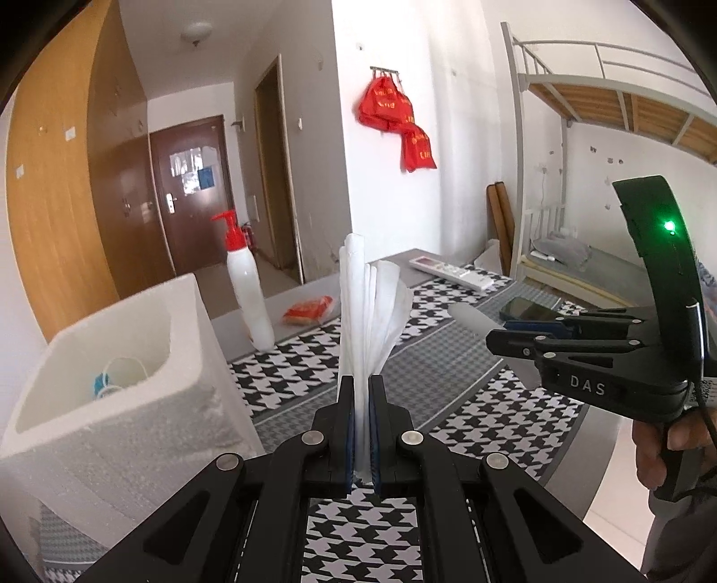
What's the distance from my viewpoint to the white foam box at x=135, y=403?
About 81 millimeters.
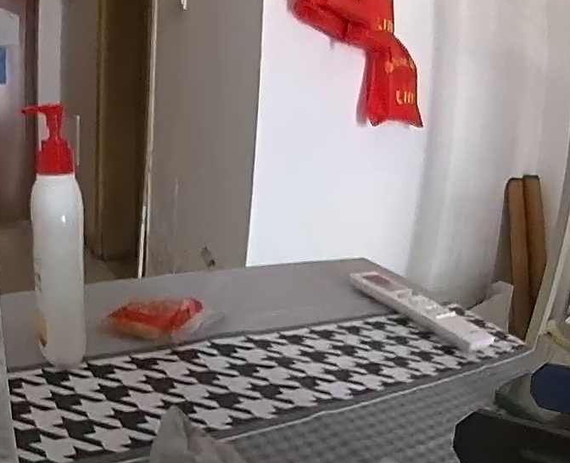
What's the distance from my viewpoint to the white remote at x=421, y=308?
About 555 millimeters.
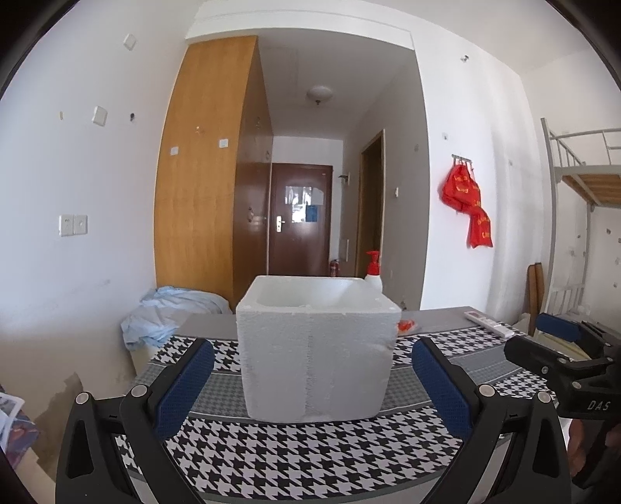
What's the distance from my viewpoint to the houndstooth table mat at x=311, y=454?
About 214 millimeters.
